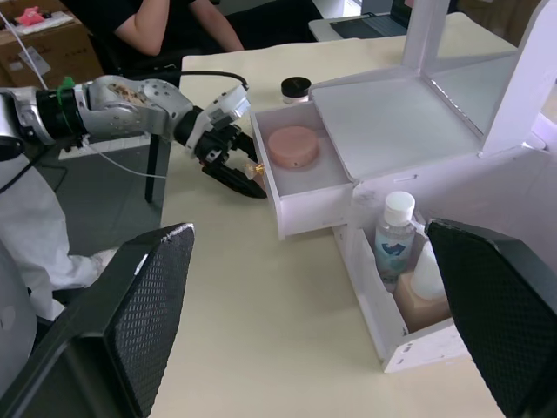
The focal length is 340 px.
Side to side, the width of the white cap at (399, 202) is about 22 millimetres.
